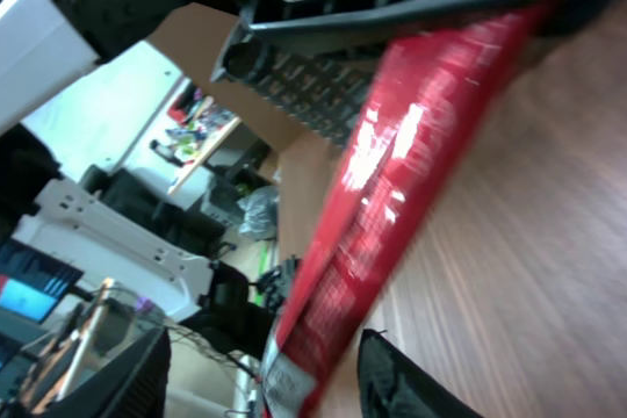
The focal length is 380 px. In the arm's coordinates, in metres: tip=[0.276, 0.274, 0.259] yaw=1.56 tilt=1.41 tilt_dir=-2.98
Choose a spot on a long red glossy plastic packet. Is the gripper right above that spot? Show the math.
Long red glossy plastic packet: pixel (444, 71)
Spot straight below the gripper: (304, 367)
Error right in the image ≈ 0.069 m
Error up in the image ≈ 0.022 m
Image right, in the arm's axes = (cos(yaw), sin(yaw)) = (cos(1.56), sin(1.56)) = (0.011, 1.000)
Image up, in the arm's axes = (-sin(yaw), cos(yaw)) = (-1.000, 0.011)
Move = error right * image right + error up * image up = 0.069 * (0.011, 1.000) + 0.022 * (-1.000, 0.011) = (-0.021, 0.069) m
Target = tip + move = (0.276, 0.274) + (-0.021, 0.069) = (0.255, 0.343) m
Length of the move = sqrt((-0.021)^2 + 0.069^2) = 0.072 m
Lined up (within 0.02 m)? 0.072 >= 0.02, so no
